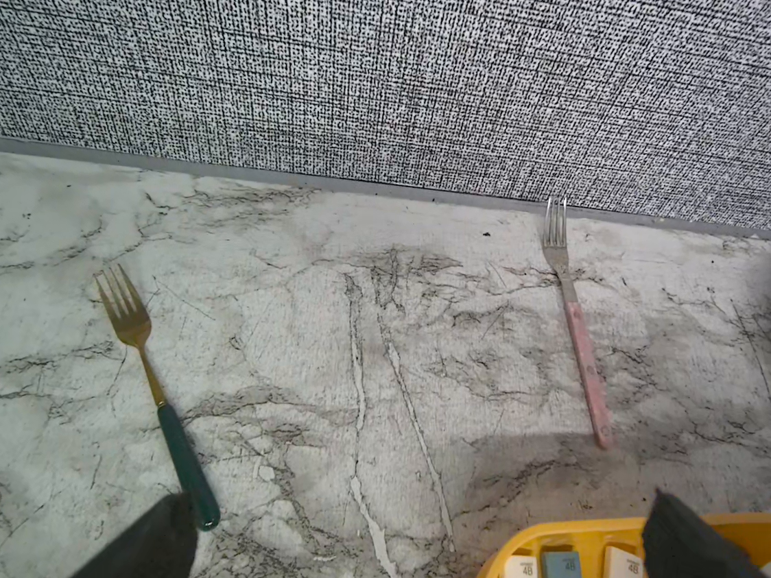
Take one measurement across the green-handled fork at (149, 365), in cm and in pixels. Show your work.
Physical size ≈ 19.5 cm
Edges: (109, 271), (217, 523)
Size in pixels = √((217 - 109)² + (523 - 271)²) = 274 px
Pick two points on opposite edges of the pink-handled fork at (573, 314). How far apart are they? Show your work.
Physical size ≈ 21.7 cm
Edges: (549, 199), (601, 447)
Size in pixels = √((601 - 549)² + (447 - 199)²) = 253 px
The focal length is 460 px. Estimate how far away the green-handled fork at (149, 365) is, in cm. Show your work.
Depth = focal length × physical size / size in pixels = 460 × 19.5 / 274 = 32.7 cm
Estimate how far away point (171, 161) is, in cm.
42.5
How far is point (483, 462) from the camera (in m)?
0.340
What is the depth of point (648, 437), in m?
0.368
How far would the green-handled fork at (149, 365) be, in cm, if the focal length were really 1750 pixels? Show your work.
Depth = focal length × physical size / size in pixels = 1750 × 19.5 / 274 = 124.5 cm
